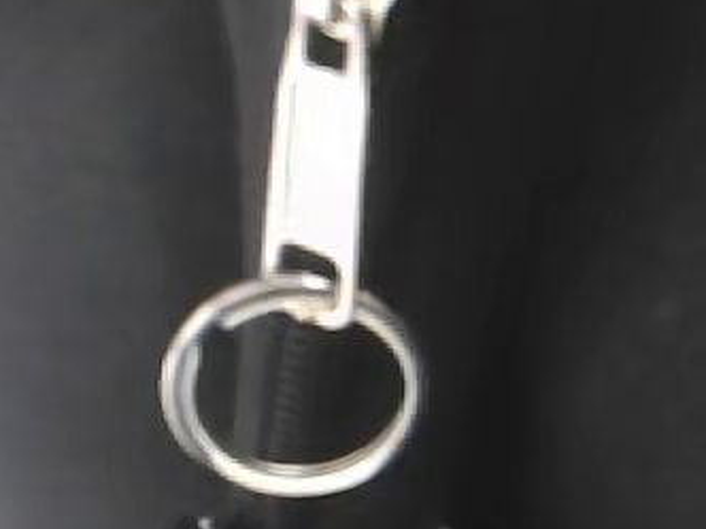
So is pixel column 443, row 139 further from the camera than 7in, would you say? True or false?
False
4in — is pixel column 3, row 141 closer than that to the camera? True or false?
False
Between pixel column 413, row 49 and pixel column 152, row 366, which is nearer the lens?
pixel column 413, row 49
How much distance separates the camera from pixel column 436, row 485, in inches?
4.5
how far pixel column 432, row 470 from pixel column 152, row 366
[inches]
1.6
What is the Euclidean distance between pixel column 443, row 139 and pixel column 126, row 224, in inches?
1.8
